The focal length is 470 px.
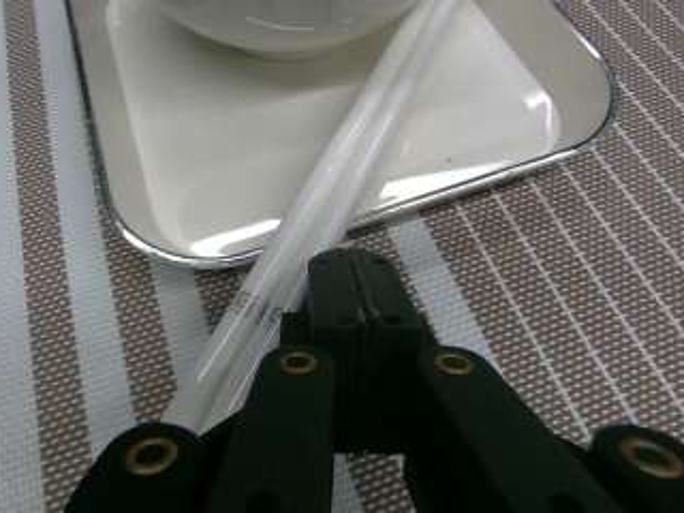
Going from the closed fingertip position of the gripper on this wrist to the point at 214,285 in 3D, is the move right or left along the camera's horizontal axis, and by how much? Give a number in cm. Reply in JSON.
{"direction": "left", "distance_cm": 3.6}

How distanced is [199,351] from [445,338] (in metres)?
0.064

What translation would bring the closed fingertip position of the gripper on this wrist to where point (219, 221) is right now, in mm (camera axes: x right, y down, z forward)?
(-37, -18, 20)

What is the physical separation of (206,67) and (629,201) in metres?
0.144

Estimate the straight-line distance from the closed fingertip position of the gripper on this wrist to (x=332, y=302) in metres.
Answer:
0.031

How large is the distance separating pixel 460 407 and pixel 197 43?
6.15 inches

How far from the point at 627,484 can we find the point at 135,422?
10.1 centimetres

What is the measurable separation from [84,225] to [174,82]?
0.059 m

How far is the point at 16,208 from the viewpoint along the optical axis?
0.435 feet

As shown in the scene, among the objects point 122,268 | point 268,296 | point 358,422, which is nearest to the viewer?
point 358,422

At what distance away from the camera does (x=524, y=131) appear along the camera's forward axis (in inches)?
6.08

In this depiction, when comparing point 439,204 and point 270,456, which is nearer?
point 270,456

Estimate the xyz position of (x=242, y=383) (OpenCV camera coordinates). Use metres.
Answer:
(-0.021, 0.027, 0.096)

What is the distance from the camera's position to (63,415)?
0.109 metres

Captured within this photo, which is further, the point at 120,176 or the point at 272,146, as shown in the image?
the point at 272,146

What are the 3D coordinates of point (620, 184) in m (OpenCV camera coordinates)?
(0.086, -0.022, 0.150)

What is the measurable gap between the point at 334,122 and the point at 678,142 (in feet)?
0.367

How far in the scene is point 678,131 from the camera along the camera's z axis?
0.160 metres

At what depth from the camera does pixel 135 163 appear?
138mm

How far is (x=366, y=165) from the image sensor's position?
142 mm

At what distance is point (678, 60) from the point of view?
175mm

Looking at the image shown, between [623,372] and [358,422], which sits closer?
[358,422]

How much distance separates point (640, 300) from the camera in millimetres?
133

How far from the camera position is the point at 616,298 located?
133 mm

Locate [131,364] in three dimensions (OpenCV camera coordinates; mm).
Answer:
(-54, 28, 116)

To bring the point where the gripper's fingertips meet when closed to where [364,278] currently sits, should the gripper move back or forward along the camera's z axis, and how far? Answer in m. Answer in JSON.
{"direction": "back", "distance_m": 0.024}

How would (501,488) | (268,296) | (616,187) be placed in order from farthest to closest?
(616,187) → (268,296) → (501,488)
